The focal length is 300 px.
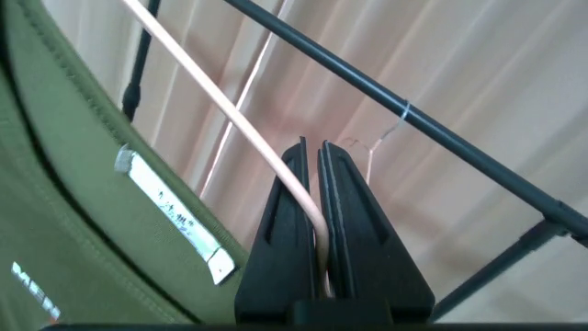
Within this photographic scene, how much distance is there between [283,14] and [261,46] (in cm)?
8.1

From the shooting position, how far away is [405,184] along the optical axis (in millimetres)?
669

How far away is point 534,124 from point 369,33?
338 millimetres

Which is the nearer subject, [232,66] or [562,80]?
[562,80]

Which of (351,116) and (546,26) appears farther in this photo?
(351,116)

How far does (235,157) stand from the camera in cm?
80.9

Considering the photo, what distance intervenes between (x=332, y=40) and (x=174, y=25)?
37.3 centimetres

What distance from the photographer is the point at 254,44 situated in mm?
641

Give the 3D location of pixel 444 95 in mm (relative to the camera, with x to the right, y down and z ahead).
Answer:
(286, -134, 560)

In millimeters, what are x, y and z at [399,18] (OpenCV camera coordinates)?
(190, -263, 528)

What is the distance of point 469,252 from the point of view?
69.5cm

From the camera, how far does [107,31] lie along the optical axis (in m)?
0.740

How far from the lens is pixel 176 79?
76.1 centimetres

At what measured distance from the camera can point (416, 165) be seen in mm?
641

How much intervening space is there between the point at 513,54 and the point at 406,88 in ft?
0.572

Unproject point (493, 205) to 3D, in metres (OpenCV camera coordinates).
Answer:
(0.425, 0.084, 0.625)

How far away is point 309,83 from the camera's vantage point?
0.640m

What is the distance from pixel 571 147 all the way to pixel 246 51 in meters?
0.654

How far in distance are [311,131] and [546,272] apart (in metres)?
0.608

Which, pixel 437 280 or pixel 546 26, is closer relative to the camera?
pixel 546 26

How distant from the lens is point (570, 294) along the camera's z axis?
0.654 meters
